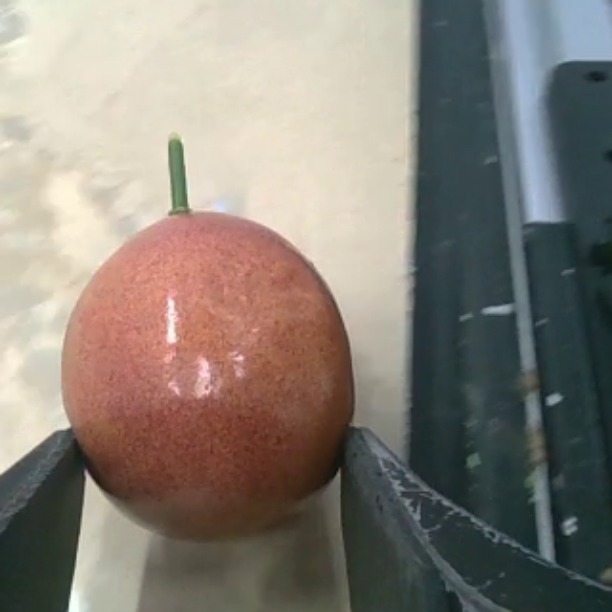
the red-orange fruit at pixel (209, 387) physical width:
0.055m
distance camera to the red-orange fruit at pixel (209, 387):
0.117m
